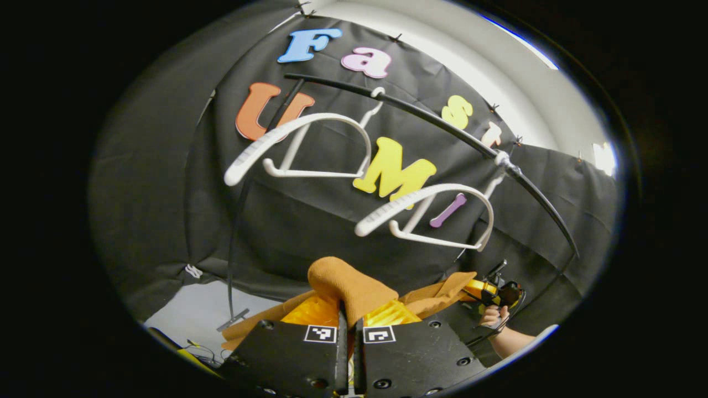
Prompt: What's the distance from my viewpoint to the brown cloth located at (345,287) in cm?
Response: 10.3 centimetres.

Prompt: Between point (301,317) and the brown cloth located at (345,287), what's the distance in cm?
Response: 3.7 centimetres.

Prompt: Can you tell me which is farther away, the black rail located at (431,119) or point (301,317)?
Response: The black rail located at (431,119).

Prompt: Give me the depth of point (297,253). Give it in cm.
Response: 82.8 centimetres.

Prompt: How far is point (239,125) from me, looking through this camera in cm?
Response: 52.9 centimetres.

